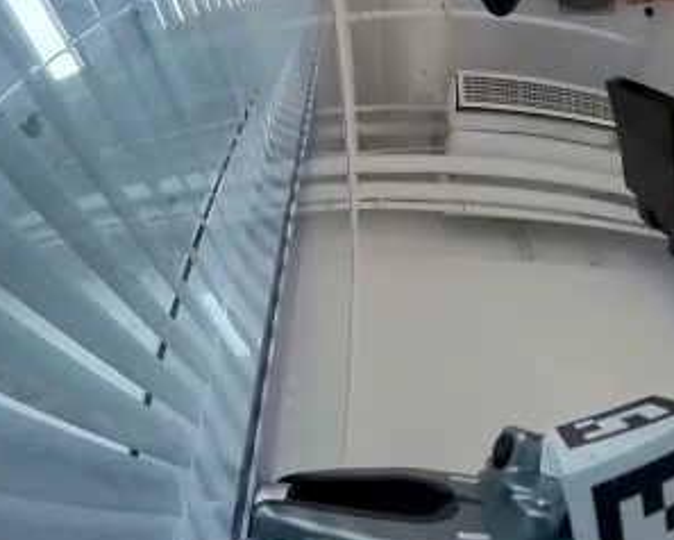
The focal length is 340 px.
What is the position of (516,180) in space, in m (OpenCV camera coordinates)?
(0.977, -0.513, 1.877)

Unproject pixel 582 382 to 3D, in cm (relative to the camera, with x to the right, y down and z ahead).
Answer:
(128.9, 50.4, 158.1)

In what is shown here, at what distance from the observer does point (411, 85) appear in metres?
2.014

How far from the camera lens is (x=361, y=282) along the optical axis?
1859 mm

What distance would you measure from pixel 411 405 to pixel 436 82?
1.788 metres

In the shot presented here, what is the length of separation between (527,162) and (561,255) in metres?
0.728

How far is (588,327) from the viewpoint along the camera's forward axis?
180.1 cm

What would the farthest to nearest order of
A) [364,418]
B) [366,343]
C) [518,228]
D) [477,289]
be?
[518,228] → [477,289] → [366,343] → [364,418]

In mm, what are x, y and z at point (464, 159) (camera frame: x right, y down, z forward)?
(628, -553, 1731)

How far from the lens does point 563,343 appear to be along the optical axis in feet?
5.642

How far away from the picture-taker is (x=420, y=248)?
2.052 metres

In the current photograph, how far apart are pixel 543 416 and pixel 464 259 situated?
94.8 centimetres

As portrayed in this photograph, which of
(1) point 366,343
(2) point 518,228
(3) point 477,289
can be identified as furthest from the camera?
(2) point 518,228

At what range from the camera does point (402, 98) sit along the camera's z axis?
2073 millimetres

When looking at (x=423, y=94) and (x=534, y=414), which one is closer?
(x=534, y=414)

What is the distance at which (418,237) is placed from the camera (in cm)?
210.6

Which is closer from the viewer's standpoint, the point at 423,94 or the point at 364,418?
the point at 364,418

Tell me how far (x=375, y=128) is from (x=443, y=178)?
476 millimetres

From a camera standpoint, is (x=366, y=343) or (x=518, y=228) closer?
(x=366, y=343)

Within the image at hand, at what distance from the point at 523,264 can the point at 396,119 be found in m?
1.108

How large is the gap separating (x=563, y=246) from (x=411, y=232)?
105.6 cm

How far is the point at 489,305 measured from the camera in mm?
1836

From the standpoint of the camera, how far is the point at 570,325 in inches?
70.84
